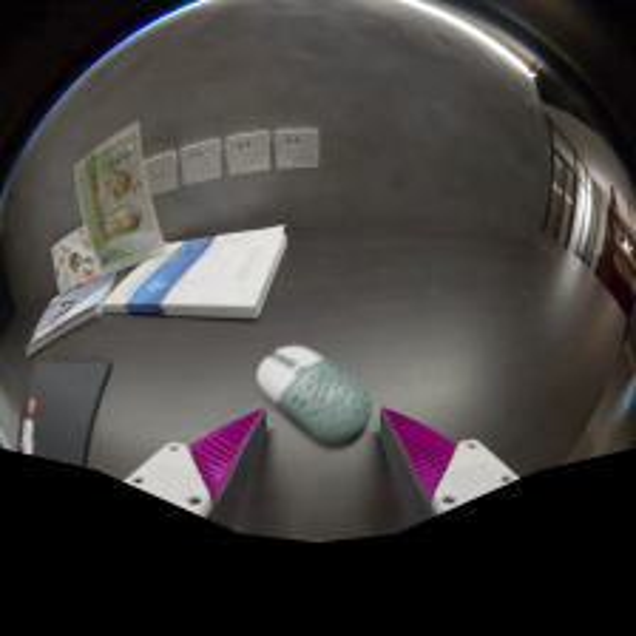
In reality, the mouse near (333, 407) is 6.2 centimetres wide.
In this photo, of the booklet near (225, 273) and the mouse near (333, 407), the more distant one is the booklet.
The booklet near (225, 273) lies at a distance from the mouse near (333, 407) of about 25.6 centimetres.
